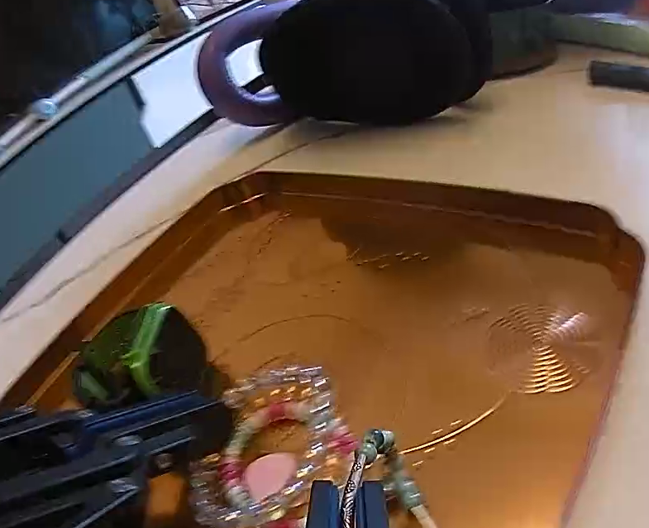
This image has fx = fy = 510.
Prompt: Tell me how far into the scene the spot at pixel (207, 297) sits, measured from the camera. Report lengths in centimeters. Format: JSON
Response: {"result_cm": 26.1}

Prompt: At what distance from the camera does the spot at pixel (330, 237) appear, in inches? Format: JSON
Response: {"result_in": 10.5}

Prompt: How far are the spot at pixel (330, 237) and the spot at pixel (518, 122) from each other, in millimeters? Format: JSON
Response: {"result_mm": 159}

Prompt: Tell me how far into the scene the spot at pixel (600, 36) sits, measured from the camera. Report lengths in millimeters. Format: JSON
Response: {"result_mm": 400}

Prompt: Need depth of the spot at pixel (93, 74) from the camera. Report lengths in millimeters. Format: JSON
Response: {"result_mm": 1224}

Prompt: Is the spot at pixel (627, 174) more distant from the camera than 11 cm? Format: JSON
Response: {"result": true}

